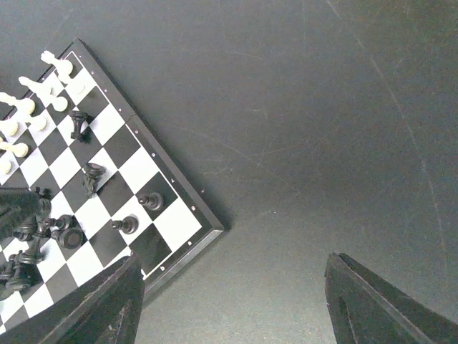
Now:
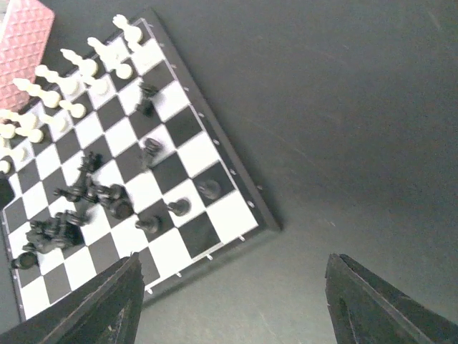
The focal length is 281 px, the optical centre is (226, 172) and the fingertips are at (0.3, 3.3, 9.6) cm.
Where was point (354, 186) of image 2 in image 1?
[290, 173]
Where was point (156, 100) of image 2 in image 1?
[92, 125]
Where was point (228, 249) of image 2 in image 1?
[179, 257]
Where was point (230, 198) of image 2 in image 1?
[173, 206]
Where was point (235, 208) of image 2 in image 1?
[179, 215]
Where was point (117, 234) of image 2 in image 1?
[73, 264]
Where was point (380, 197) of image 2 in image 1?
[315, 179]
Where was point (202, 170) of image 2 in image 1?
[144, 185]
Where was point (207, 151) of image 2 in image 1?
[148, 165]
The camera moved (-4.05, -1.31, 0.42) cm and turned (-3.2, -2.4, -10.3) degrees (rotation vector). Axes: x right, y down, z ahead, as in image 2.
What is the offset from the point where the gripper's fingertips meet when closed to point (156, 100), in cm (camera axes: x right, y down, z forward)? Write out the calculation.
Match in image 1: (92, 125)
Lens distortion: small
Without the rotation = (92, 125) rotated by (3.2, 2.4, 10.3) degrees = (116, 88)
Shift in x = 116 - 156 = -40 px
Pixels from centre = 116 - 226 = -110 px
Depth = (focal length * move right - pixels from centre * move ahead) / shift = (281 * (-4.05) - (-110) * 0.42) / (-40) = (-1138.05 - (-46.2)) / (-40) = -1091.85 / (-40) = 27.3 cm
Right of the camera = (x - centre x) * depth / focal length = (156 - 226) * 27.3 / 281 = -6.8 cm
Down from the camera = (y - centre y) * depth / focal length = (100 - 172) * 27.3 / 281 = -7.0 cm
Offset = (right, down, depth) - fingertips = (-6.8, -7.0, 27.3) - (0.3, 3.3, 9.6) = (-7.1, -10.3, 17.7) cm
Between the fingers? no
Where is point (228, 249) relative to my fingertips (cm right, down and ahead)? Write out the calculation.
Match in image 1: (179, 257)
Lens distortion: small
Without the rotation = (179, 257) rotated by (3.2, 2.4, 10.3) degrees = (179, 231)
Shift in x = 179 - 228 = -49 px
Pixels from centre = 179 - 226 = -47 px
Depth = (focal length * move right - pixels from centre * move ahead) / shift = (281 * (-4.05) - (-47) * 0.42) / (-49) = (-1138.05 - (-19.74)) / (-49) = -1118.31 / (-49) = 22.8 cm
Right of the camera = (x - centre x) * depth / focal length = (228 - 226) * 22.8 / 281 = 0.2 cm
Down from the camera = (y - centre y) * depth / focal length = (249 - 172) * 22.8 / 281 = 6.2 cm
Offset = (right, down, depth) - fingertips = (0.2, 6.2, 22.8) - (0.3, 3.3, 9.6) = (-0.1, 2.9, 13.2) cm
Between the fingers? no
